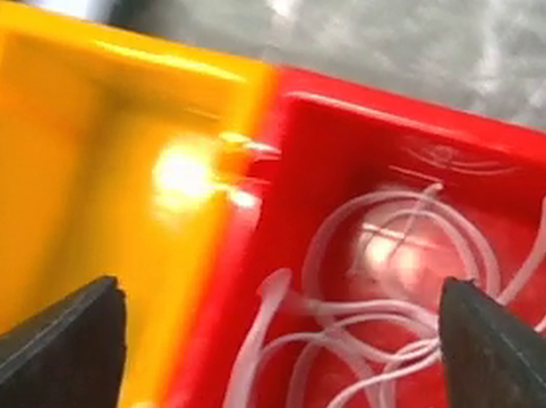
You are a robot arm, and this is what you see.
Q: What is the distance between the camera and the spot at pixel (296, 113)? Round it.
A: Around 24 cm
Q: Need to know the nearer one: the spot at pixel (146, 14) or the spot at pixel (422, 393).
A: The spot at pixel (422, 393)
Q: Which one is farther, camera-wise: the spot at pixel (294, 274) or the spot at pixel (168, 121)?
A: The spot at pixel (168, 121)
